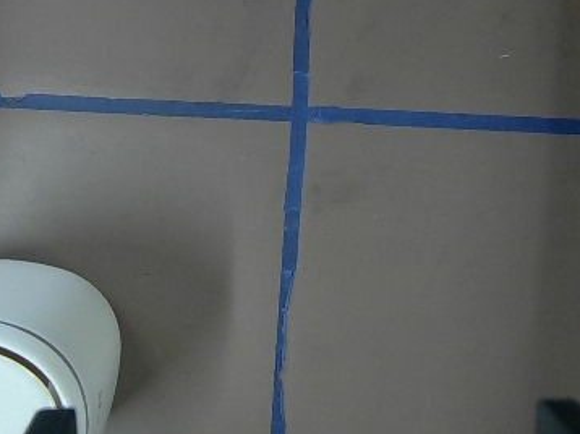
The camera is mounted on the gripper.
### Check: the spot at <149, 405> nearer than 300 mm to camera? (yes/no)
no

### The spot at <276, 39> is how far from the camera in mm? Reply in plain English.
That's 456 mm.

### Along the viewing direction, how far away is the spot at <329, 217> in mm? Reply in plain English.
Its depth is about 482 mm.

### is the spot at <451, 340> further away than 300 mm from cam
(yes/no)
yes

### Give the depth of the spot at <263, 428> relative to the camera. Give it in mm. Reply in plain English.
512 mm.

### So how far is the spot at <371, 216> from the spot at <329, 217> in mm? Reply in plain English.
They're about 27 mm apart.

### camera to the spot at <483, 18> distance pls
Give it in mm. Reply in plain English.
456 mm, roughly.

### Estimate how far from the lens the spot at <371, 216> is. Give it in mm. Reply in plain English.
I'd say 483 mm.

